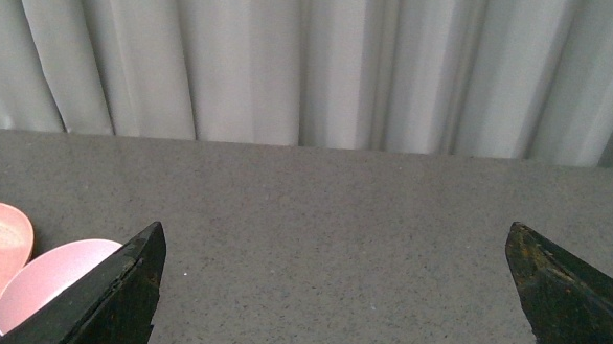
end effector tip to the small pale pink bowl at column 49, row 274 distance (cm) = 43.2
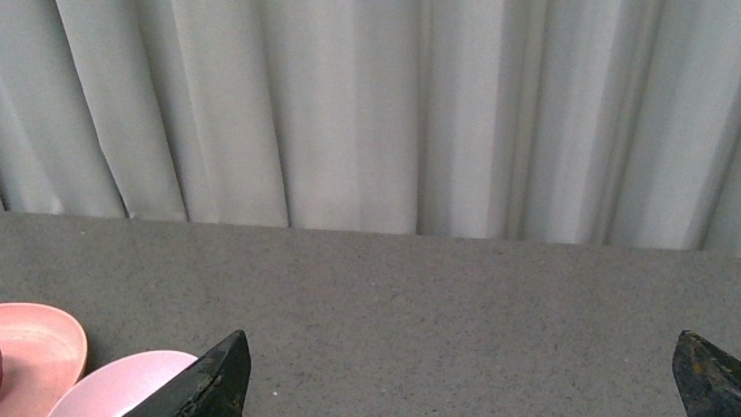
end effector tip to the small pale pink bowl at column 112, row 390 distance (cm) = 43.1
